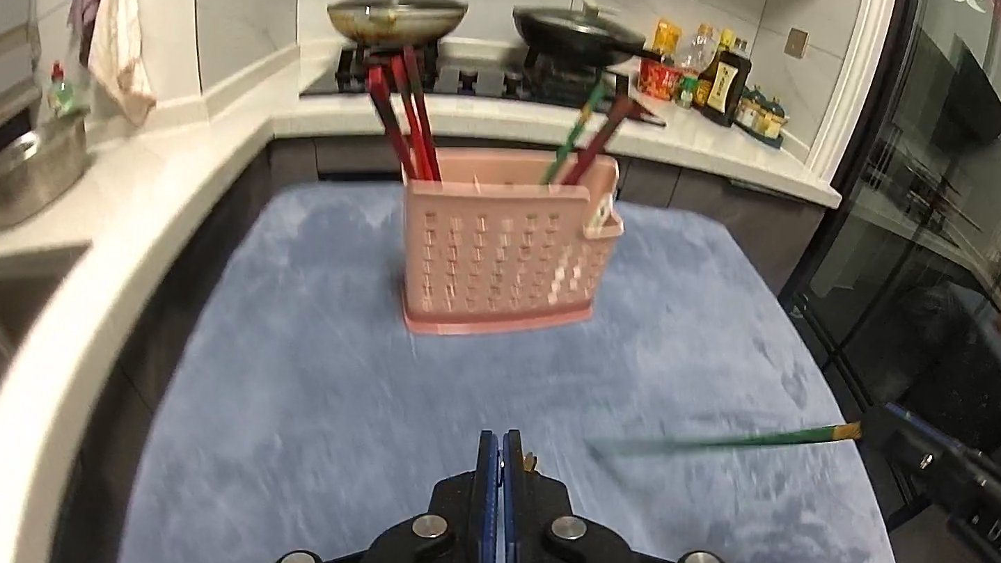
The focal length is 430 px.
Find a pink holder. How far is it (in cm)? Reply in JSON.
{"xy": [505, 250], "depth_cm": 33.6}
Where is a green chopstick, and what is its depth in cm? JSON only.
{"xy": [578, 128], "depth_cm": 33.4}
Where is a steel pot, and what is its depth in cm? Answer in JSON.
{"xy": [392, 18], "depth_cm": 66.5}
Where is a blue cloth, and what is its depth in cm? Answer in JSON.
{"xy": [308, 424], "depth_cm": 30.5}
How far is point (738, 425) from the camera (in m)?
0.357
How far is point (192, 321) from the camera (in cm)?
44.6
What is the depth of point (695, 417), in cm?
35.8
